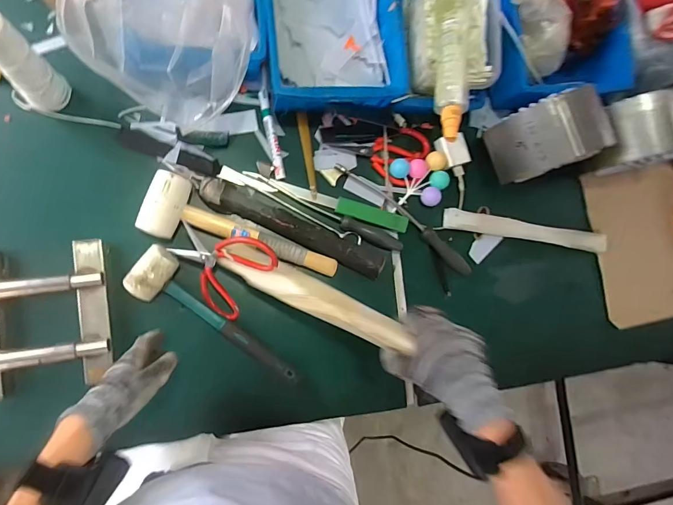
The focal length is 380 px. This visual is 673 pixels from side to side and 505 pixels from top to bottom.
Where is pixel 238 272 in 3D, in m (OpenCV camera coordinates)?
(-0.133, 0.027, 0.506)

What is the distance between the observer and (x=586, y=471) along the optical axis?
4.594 feet

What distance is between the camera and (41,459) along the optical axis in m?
0.306

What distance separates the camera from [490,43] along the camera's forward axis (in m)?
0.579

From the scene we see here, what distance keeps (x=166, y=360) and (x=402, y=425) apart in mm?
1063

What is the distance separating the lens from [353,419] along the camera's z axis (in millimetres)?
1327

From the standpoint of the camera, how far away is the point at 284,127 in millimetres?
608

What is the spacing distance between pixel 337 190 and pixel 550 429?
1393mm

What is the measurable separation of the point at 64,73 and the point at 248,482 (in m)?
0.591

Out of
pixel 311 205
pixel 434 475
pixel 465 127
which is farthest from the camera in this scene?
pixel 434 475

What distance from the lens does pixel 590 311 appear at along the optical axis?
2.295 ft

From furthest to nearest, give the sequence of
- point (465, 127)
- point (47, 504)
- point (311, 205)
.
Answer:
point (465, 127), point (311, 205), point (47, 504)

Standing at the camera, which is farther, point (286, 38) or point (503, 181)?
point (503, 181)

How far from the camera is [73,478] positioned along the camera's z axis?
1.033 feet

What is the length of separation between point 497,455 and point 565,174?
19.86 inches

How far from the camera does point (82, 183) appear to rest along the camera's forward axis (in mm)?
560

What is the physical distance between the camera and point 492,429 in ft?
1.264

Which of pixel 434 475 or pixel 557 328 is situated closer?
pixel 557 328

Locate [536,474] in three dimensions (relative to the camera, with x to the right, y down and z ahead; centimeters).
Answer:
(17.7, 19.8, 36.6)

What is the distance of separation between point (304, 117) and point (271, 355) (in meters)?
0.373

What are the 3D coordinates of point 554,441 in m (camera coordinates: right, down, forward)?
(0.776, 0.683, 1.486)

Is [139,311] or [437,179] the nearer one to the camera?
[139,311]

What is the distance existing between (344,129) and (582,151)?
1.069ft
